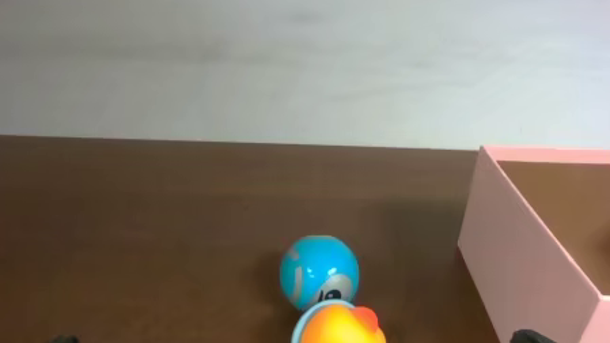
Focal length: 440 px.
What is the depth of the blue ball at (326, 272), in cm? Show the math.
True span ≈ 5.7 cm
Edge pixels: (280, 272), (357, 272)
Span in the image = 357 − 280 = 77 px
Distance from the camera = focal length × true span / span in the image = 440 × 5.7 / 77 = 32.6 cm
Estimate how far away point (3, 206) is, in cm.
48.1
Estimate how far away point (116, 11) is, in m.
0.565
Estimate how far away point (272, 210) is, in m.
0.479
